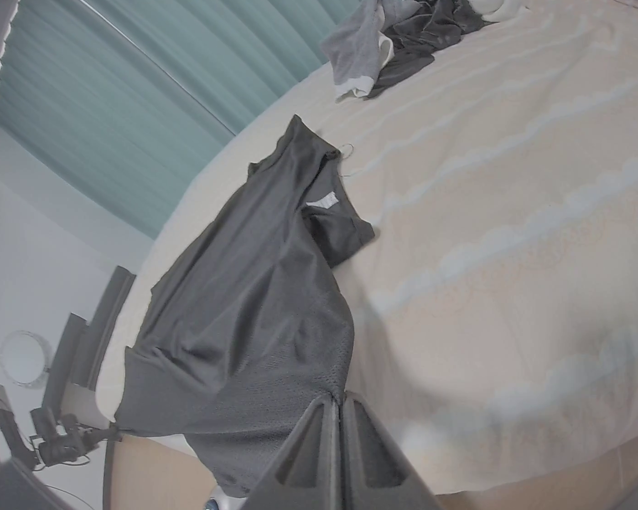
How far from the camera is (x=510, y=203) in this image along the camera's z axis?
0.12 m

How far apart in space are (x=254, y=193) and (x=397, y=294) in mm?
311

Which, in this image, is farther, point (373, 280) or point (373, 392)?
point (373, 280)

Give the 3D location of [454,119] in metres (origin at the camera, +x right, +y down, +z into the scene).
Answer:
(0.127, -0.132, 0.190)

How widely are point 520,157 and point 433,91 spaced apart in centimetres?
17.6

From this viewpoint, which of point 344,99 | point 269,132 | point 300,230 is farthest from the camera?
point 269,132

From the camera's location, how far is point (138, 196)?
6.531 ft

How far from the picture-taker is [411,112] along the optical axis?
243 millimetres

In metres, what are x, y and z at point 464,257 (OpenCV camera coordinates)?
(0.083, 0.000, 0.120)

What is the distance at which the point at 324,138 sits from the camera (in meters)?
0.35

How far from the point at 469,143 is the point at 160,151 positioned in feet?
7.29

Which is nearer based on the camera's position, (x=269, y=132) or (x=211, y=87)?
(x=269, y=132)

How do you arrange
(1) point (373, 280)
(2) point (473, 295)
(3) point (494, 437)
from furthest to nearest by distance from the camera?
(1) point (373, 280) > (2) point (473, 295) > (3) point (494, 437)

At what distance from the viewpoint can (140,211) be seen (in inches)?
83.55

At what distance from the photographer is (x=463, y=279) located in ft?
0.38

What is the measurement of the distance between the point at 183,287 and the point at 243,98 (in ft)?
5.08

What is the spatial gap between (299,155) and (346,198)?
0.449 feet

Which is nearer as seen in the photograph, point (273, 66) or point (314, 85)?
point (314, 85)

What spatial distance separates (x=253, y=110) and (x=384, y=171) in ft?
5.46

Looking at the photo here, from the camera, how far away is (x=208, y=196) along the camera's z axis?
717mm

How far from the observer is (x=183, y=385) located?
0.734 ft

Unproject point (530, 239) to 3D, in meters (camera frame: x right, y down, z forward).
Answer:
(0.113, -0.011, 0.099)

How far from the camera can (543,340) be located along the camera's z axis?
7.4 cm
